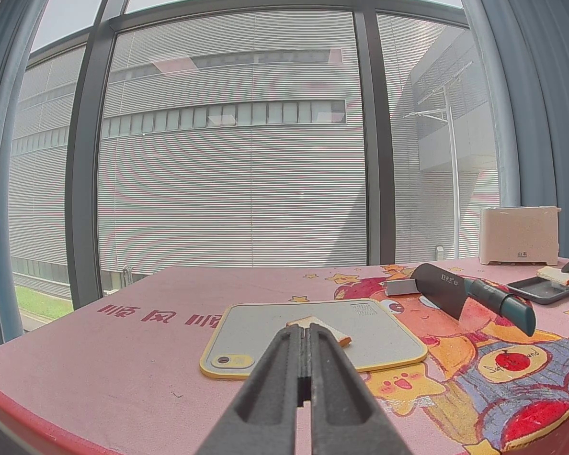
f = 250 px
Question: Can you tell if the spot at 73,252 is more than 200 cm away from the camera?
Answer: Nope.

